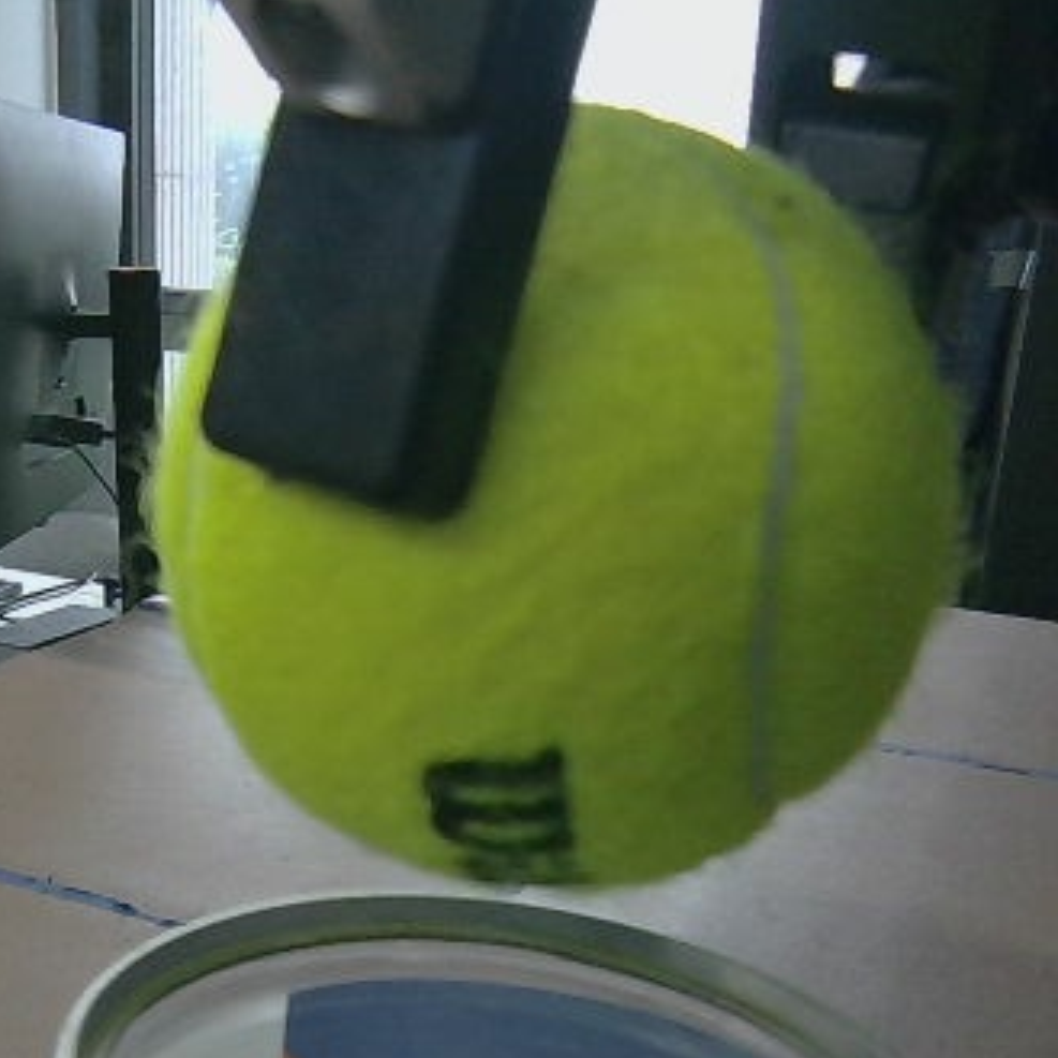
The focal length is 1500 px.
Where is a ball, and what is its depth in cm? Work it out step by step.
Location: (696, 551)
Opposite edges: (224, 704), (921, 336)
Size in pixels = sqrt((921 - 224)**2 + (704 - 336)**2) = 788 px
True size ~ 9.0 cm
Distance = focal length * true size / size in pixels = 1500 * 9.0 / 788 = 17.1 cm
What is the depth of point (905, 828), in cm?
76.3
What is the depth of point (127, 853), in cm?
68.4
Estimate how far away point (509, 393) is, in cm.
15.5
